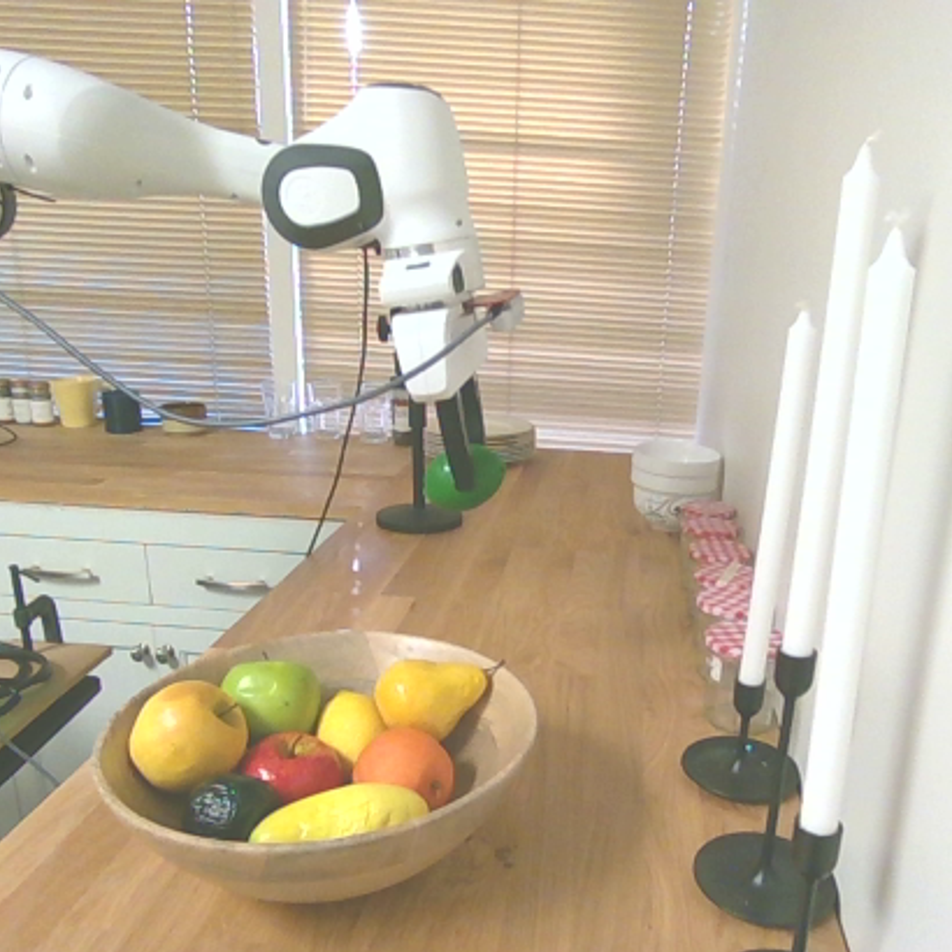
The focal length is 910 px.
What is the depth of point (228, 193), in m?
0.885
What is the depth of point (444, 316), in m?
0.757
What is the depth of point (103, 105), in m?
0.774
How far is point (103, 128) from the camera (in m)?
0.777
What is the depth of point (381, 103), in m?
0.747
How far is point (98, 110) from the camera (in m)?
0.771
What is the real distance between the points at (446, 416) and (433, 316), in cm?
10.6
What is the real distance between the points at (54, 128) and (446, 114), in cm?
32.7
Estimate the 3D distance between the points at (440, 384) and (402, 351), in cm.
4.1
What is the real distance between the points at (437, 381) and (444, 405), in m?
0.062
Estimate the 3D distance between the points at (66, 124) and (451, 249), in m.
0.334
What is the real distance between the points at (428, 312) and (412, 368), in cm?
4.8
